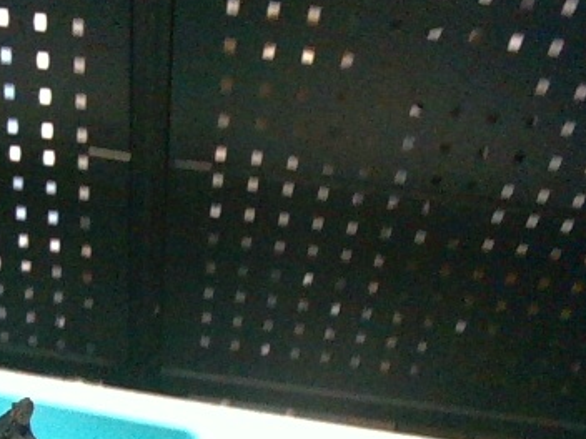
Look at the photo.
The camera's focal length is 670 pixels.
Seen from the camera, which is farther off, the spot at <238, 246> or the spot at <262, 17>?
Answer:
spot at <238, 246>
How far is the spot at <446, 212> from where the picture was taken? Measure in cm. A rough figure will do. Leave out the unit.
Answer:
73
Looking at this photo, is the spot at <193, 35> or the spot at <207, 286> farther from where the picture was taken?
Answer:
spot at <207, 286>
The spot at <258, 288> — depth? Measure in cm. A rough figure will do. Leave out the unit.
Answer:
78
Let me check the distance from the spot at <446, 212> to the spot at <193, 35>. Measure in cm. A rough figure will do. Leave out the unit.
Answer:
32
